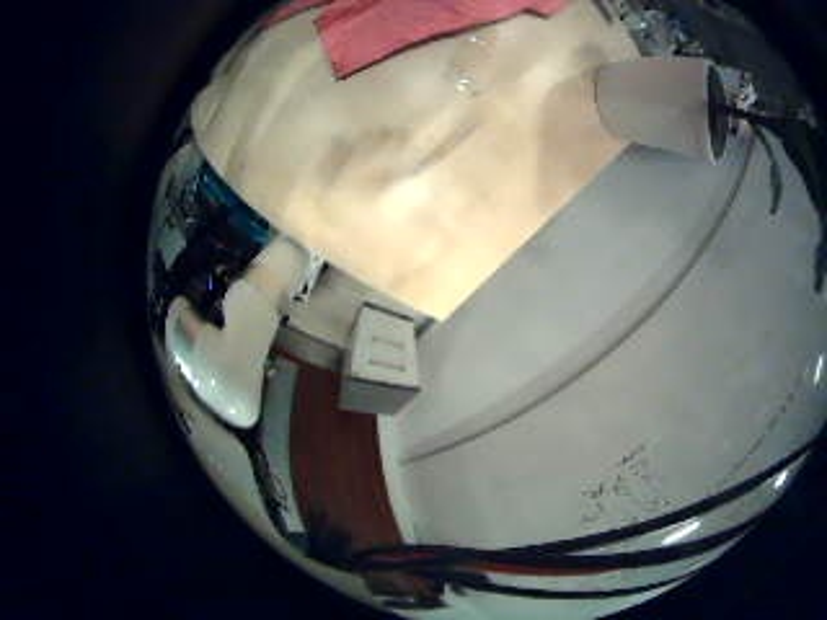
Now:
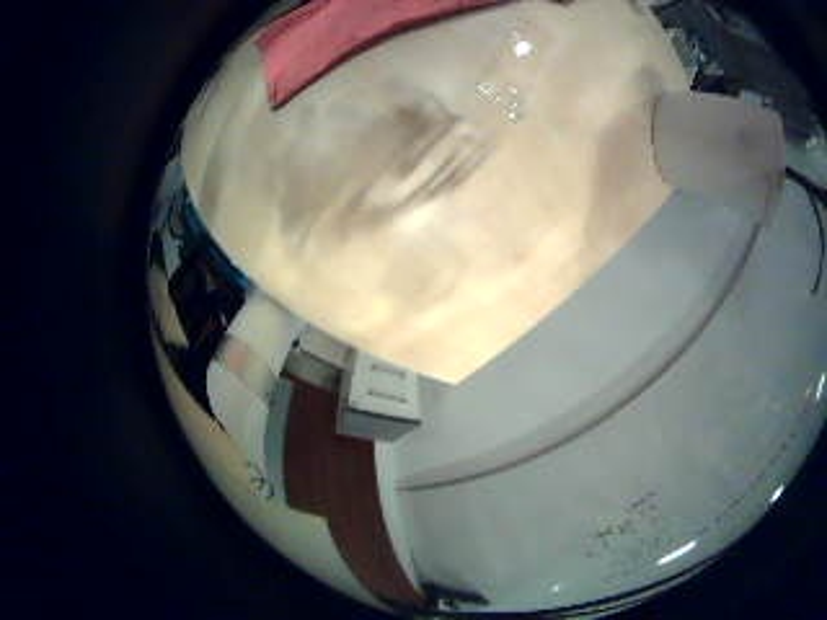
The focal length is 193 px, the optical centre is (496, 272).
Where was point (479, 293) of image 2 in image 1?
[456, 226]
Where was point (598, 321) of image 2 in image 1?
[579, 280]
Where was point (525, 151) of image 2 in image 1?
[482, 116]
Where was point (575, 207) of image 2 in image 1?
[526, 157]
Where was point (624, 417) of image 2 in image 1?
[606, 366]
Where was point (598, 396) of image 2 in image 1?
[581, 348]
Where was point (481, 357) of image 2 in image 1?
[464, 291]
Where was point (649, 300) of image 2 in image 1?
[626, 259]
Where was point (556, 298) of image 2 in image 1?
[522, 235]
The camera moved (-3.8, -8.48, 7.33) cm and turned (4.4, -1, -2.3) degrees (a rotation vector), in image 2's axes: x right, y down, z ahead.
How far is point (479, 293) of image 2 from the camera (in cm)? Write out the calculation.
Same point in image 1: (456, 226)
Lens distortion: small
Corrected for the turn = (456, 226) rotated by (-4.4, 1, 2.3) degrees = (462, 240)
Parallax in y = 240 - 293 = -53 px
Pixels from centre = 240 - 272 = -32 px
Depth = (focal length * move down - pixels from centre * move ahead) / parallax = (193 * (-8.48) - (-32) * 7.33) / (-53) = (-1636.64 - (-234.56)) / (-53) = -1402.08 / (-53) = 26.5 cm
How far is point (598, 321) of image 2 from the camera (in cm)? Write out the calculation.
Same point in image 1: (579, 280)
Lens distortion: too large to triangulate
Depth by eye ≈ 68.1 cm
